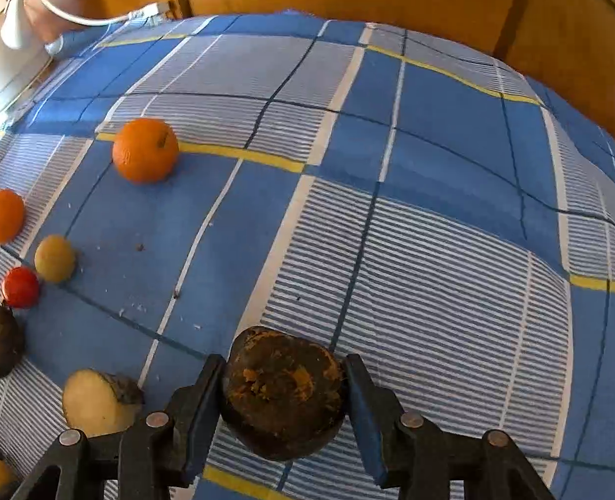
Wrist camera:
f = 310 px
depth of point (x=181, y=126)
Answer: 0.178 metres or so.
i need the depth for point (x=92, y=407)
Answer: Around 0.086 metres.
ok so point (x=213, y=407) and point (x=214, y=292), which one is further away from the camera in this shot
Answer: Point (x=214, y=292) sits farther back.
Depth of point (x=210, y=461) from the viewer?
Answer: Somewhere near 0.099 metres.
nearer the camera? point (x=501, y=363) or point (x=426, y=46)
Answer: Point (x=501, y=363) is in front.
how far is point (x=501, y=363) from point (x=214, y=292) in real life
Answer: 0.143 metres
